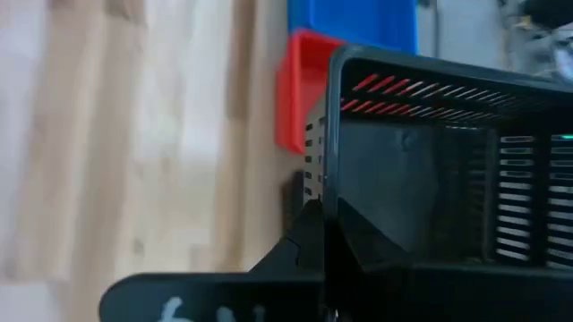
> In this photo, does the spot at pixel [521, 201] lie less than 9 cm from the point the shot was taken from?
No.
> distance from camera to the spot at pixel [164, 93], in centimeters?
32.9
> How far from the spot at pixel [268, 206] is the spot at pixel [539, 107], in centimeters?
25.6
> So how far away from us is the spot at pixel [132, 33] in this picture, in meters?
0.314
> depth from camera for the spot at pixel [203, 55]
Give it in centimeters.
35.4
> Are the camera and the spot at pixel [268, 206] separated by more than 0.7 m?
No.
